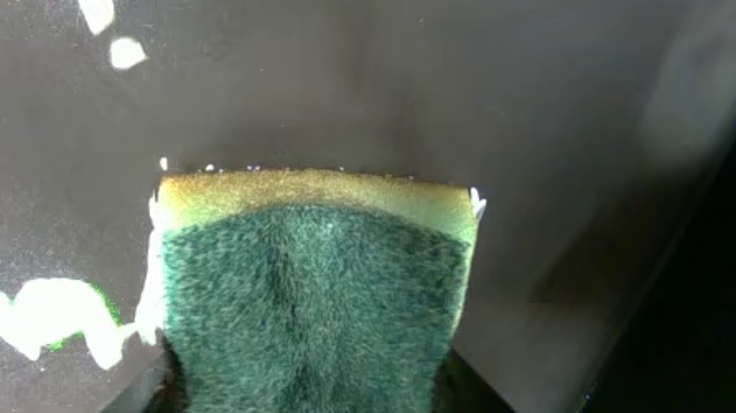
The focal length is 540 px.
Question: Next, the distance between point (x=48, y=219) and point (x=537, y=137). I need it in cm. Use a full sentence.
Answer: The actual distance between point (x=48, y=219) and point (x=537, y=137) is close to 9.9 centimetres.

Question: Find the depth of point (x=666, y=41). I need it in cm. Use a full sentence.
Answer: The depth of point (x=666, y=41) is 10.6 centimetres.

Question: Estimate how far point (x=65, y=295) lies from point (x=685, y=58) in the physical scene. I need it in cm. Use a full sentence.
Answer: The segment joining point (x=685, y=58) and point (x=65, y=295) has a length of 13.3 centimetres.

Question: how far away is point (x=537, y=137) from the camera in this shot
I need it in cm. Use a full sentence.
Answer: The range from the camera to point (x=537, y=137) is 10.9 centimetres.

